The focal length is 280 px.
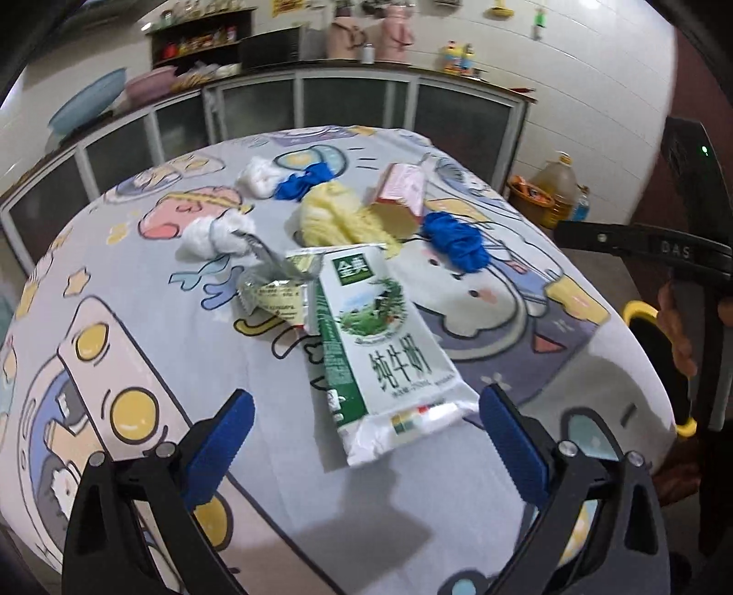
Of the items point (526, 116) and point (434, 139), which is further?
point (434, 139)

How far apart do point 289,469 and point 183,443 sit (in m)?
0.08

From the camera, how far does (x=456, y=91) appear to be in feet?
2.98

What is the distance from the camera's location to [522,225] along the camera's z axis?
13.37 inches

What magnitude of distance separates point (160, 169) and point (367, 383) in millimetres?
621

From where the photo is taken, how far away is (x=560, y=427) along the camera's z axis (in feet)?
0.50

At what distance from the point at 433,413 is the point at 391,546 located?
0.08 meters

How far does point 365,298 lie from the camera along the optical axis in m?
0.20

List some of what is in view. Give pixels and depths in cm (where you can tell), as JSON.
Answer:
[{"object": "worktop", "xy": [137, 284], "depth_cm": 21.8}, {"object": "yellow-rimmed bin", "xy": [642, 315]}, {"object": "green-and-white milk carton", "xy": [390, 347], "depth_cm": 17.0}]

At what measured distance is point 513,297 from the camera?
0.24 meters

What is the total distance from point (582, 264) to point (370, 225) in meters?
1.62

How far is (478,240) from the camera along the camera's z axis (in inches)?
10.00

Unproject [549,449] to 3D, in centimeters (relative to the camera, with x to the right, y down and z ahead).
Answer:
(5.4, 4.1, 6.3)

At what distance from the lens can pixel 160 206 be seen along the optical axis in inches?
12.50

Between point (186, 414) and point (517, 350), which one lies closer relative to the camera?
point (186, 414)

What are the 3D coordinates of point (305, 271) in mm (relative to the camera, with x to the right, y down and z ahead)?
(-41, -27, 183)

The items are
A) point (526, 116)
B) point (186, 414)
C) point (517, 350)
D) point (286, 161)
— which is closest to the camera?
point (186, 414)

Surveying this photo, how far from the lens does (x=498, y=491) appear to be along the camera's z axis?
0.418 ft
